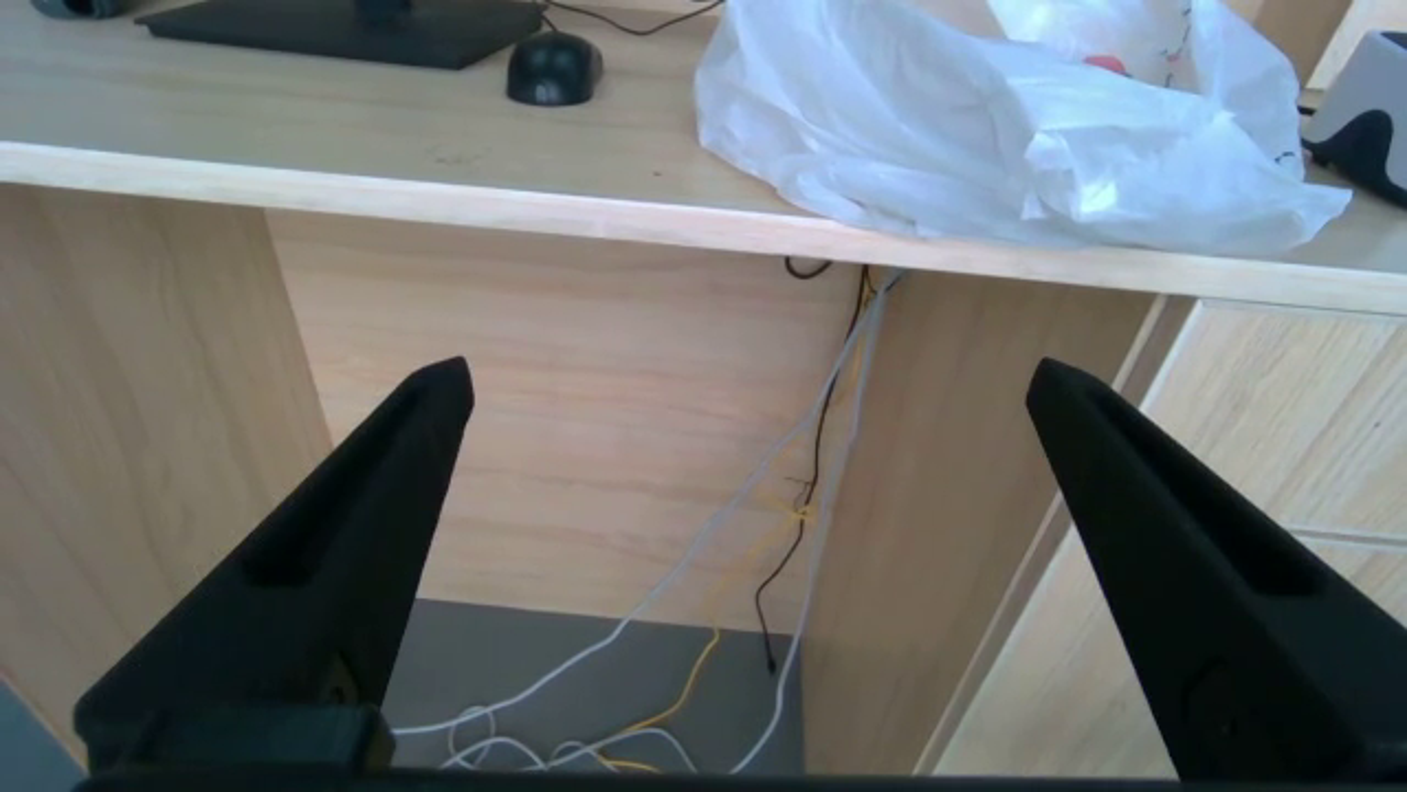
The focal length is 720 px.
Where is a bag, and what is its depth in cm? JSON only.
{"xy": [992, 111], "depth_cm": 24.2}
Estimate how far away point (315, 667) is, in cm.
7.4
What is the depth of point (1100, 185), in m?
0.234
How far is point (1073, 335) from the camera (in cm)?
42.3
